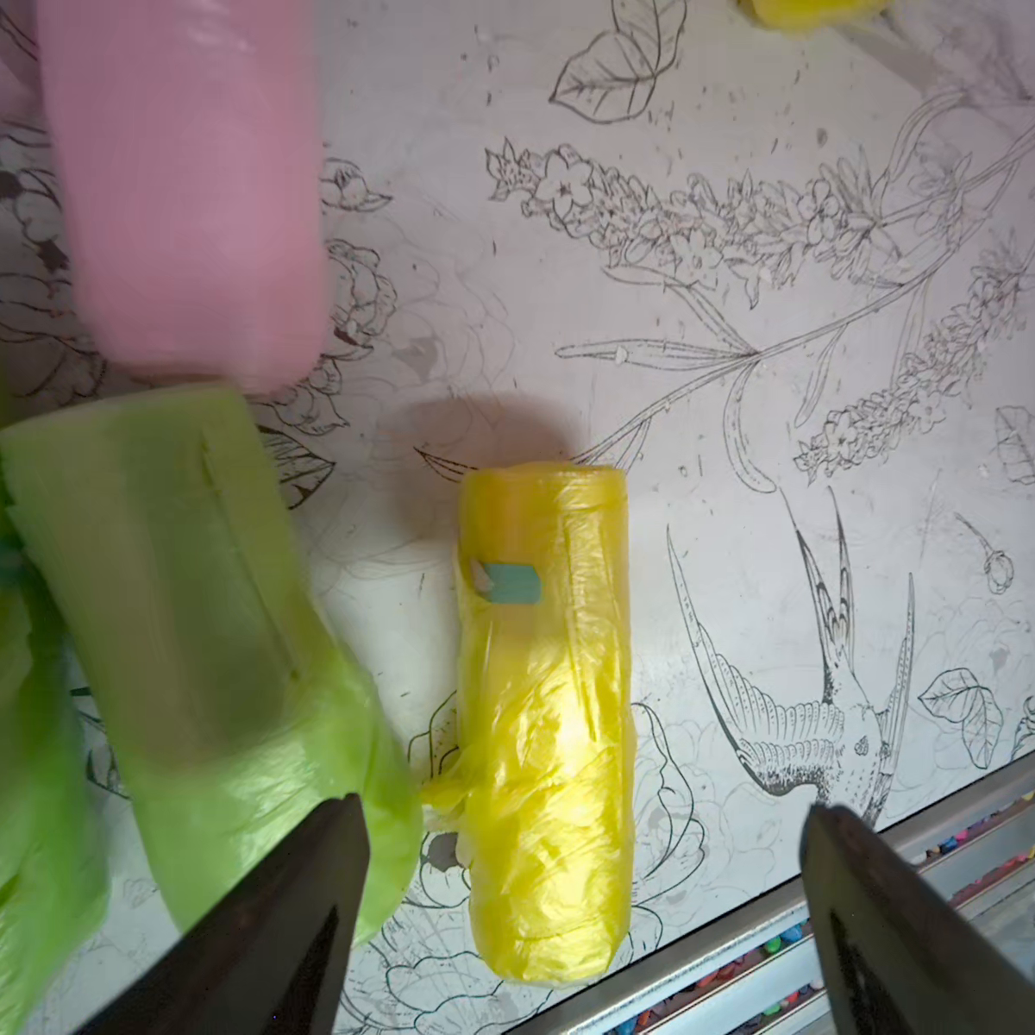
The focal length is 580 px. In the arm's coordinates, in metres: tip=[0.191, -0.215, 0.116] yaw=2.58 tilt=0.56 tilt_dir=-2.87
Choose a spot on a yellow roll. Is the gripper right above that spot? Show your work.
Yellow roll: at (532, 792)
Where the gripper would land: (491, 688)
Error right in the image ≈ 0.010 m
Error up in the image ≈ -0.028 m
Image right, in the arm's axes = (cos(yaw), sin(yaw)) = (cos(2.58), sin(2.58)) = (-0.846, 0.533)
Image up, in the arm's axes = (-sin(yaw), cos(yaw)) = (-0.533, -0.846)
Move = error right × image right + error up × image up = 0.010 × (-0.846, 0.533) + (-0.028) × (-0.533, -0.846) = (0.006, 0.029) m
Goal = tip + move = (0.191, -0.215) + (0.006, 0.029) = (0.197, -0.186) m
Length of the move = √(0.006² + 0.029²) = 0.030 m
Lined up (within 0.02 m)? 0.030 ≥ 0.02, so no
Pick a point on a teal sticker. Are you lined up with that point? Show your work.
Teal sticker: at (515, 584)
Where the gripper would land: (491, 688)
Error right in the image ≈ 0.007 m
Error up in the image ≈ 0.027 m
Image right, in the arm's axes = (cos(yaw), sin(yaw)) = (cos(2.58), sin(2.58)) = (-0.846, 0.533)
Image up, in the arm's axes = (-sin(yaw), cos(yaw)) = (-0.533, -0.846)
Move = error right × image right + error up × image up = 0.007 × (-0.846, 0.533) + 0.027 × (-0.533, -0.846) = (-0.020, -0.019) m
Goal = tip + move = (0.191, -0.215) + (-0.020, -0.019) = (0.171, -0.234) m
Length of the move = √((-0.020)² + (-0.019)²) = 0.028 m
Lined up (within 0.02 m)? 0.028 ≥ 0.02, so no
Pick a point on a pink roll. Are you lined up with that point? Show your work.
Pink roll: at (176, 84)
Where the gripper would land: (491, 688)
Error right in the image ≈ -0.066 m
Error up in the image ≈ 0.132 m
Image right, in the arm's axes = (cos(yaw), sin(yaw)) = (cos(2.58), sin(2.58)) = (-0.846, 0.533)
Image up, in the arm's axes = (-sin(yaw), cos(yaw)) = (-0.533, -0.846)
Move = error right × image right + error up × image up = -0.066 × (-0.846, 0.533) + 0.132 × (-0.533, -0.846) = (-0.015, -0.147) m
Goal = tip + move = (0.191, -0.215) + (-0.015, -0.147) = (0.176, -0.362) m
Length of the move = √((-0.015)² + (-0.147)²) = 0.148 m
Lined up (within 0.02 m)? 0.148 ≥ 0.02, so no
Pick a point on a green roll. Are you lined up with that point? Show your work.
Green roll: at (239, 705)
Where the gripper would land: (491, 688)
Error right in the image ≈ -0.059 m
Error up in the image ≈ 0.007 m (measured parallel to the ground, though from here the point appears below the landing spot)
Image right, in the arm's axes = (cos(yaw), sin(yaw)) = (cos(2.58), sin(2.58)) = (-0.846, 0.533)
Image up, in the arm's axes = (-sin(yaw), cos(yaw)) = (-0.533, -0.846)
Move = error right × image right + error up × image up = -0.059 × (-0.846, 0.533) + 0.007 × (-0.533, -0.846) = (0.046, -0.037) m
Goal = tip + move = (0.191, -0.215) + (0.046, -0.037) = (0.237, -0.252) m
Length of the move = √(0.046² + (-0.037)²) = 0.059 m
Lined up (within 0.02 m)? 0.059 ≥ 0.02, so no
